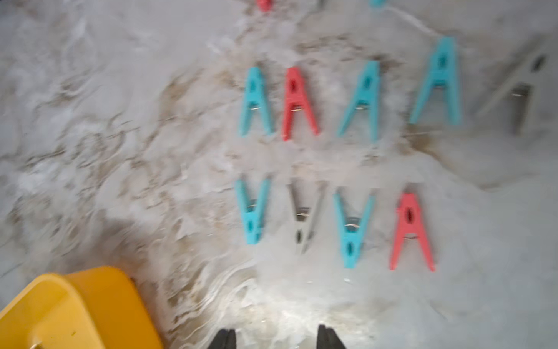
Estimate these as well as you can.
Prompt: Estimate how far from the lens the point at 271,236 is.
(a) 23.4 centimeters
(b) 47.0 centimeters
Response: a

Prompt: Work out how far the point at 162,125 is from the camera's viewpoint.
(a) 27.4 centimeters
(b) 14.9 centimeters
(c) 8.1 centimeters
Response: a

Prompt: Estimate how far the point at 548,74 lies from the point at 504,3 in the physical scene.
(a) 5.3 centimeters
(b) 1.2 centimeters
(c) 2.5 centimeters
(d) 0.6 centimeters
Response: a

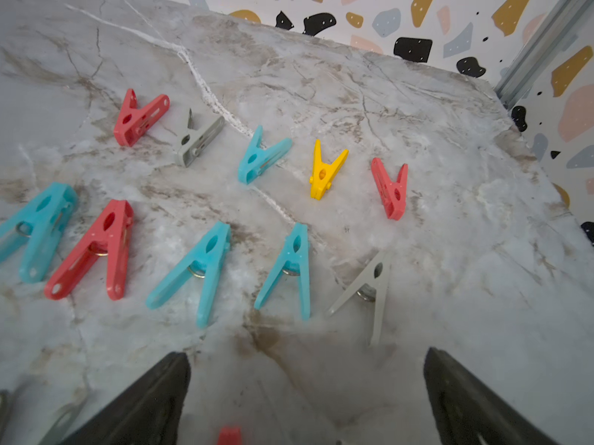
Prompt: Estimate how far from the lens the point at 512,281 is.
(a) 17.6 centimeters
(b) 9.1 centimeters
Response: a

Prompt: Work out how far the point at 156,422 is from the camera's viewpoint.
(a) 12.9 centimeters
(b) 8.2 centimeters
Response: b

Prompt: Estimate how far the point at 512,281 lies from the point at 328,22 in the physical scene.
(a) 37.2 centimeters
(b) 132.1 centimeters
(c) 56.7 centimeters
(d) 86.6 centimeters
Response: a

